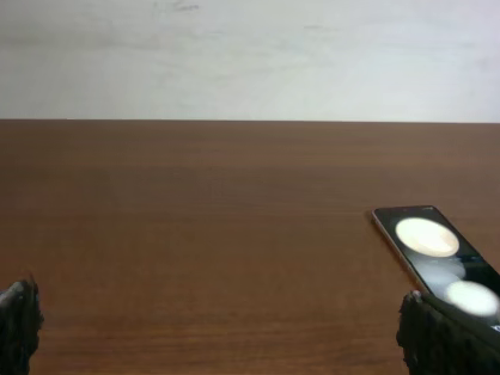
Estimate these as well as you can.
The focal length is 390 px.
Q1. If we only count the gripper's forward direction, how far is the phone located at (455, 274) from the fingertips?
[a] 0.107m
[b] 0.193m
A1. [b]

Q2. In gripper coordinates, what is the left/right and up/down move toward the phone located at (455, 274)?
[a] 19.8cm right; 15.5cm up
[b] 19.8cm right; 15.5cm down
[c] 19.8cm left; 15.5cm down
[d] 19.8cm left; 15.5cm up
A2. [b]

